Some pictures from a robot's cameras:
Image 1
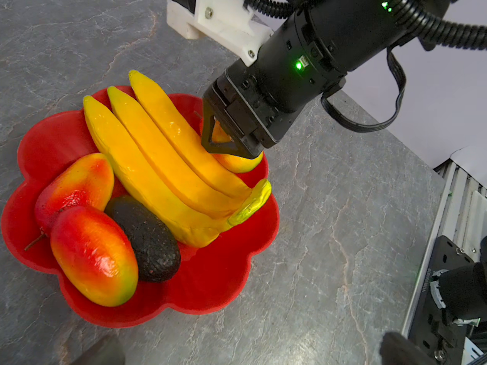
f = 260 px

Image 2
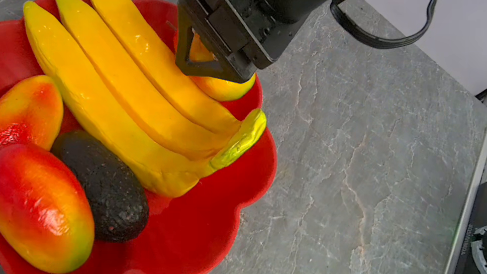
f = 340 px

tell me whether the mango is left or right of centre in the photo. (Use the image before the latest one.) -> left
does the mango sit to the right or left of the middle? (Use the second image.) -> left
